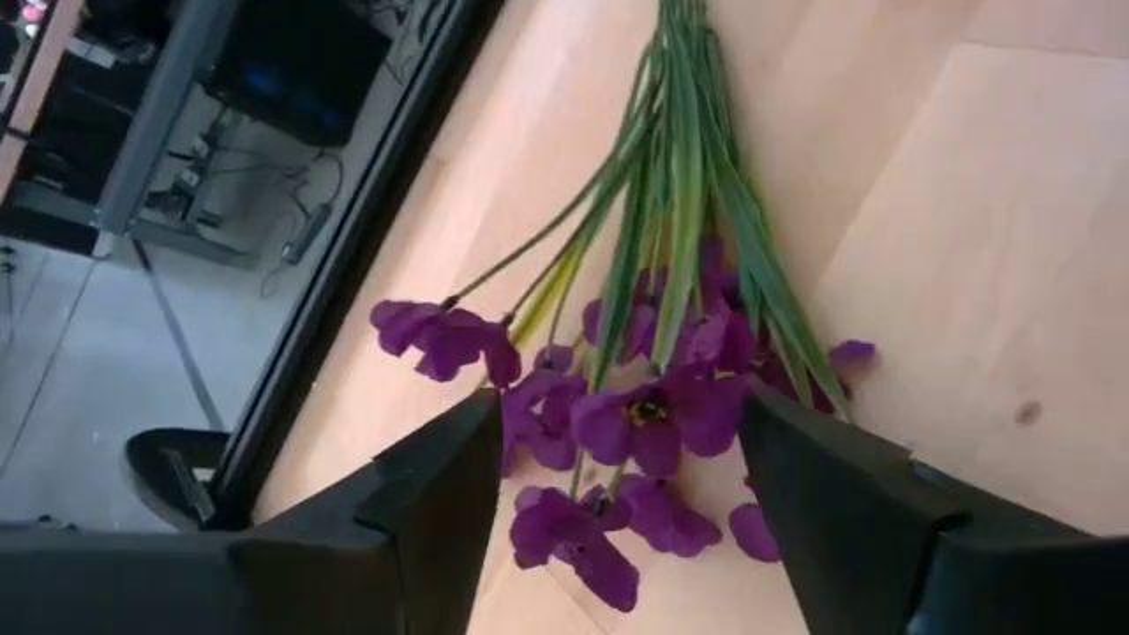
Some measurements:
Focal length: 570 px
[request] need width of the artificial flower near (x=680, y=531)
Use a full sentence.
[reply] Width-wise, the artificial flower near (x=680, y=531) comes in at 1.4 centimeters.
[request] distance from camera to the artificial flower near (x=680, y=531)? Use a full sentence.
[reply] The artificial flower near (x=680, y=531) lies at roughly 15.7 centimeters from the camera.
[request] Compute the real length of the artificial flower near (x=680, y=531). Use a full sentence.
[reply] Based on the photo, the length of the artificial flower near (x=680, y=531) is estimated at 2.8 centimeters.
